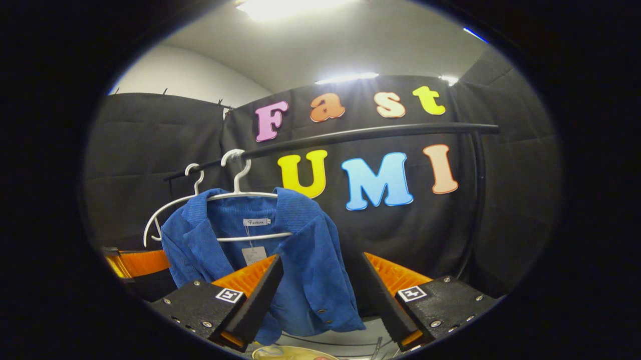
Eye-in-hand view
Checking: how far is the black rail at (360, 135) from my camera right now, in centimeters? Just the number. 19.7
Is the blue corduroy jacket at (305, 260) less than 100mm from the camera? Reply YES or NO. NO.
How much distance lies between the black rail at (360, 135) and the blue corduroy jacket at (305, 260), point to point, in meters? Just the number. 0.285
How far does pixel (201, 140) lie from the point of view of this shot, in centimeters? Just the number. 105.7
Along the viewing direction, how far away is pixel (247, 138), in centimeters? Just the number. 106.9
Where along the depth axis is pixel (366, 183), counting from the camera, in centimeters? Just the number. 82.0
